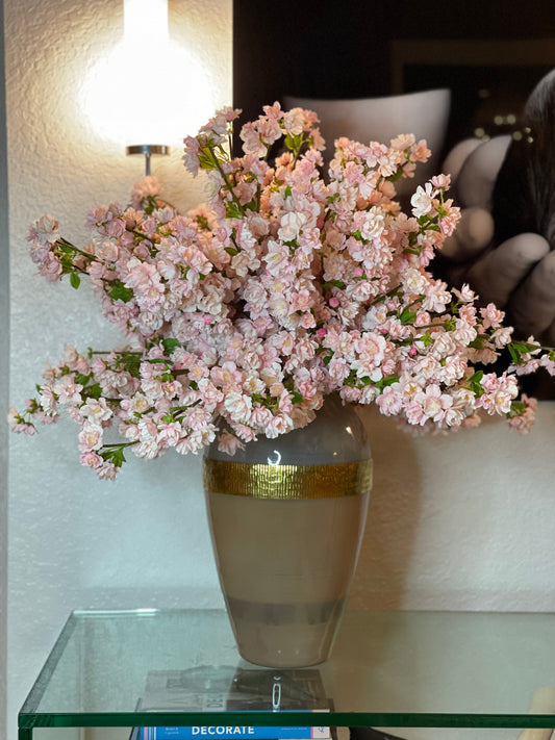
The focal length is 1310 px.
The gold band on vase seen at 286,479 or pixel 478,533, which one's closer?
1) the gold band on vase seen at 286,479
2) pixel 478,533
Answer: 1
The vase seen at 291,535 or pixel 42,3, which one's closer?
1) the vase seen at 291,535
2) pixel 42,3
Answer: 1
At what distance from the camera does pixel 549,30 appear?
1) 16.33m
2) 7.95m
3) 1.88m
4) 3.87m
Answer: 3
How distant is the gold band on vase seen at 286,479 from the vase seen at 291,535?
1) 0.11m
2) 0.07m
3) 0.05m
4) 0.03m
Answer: 2
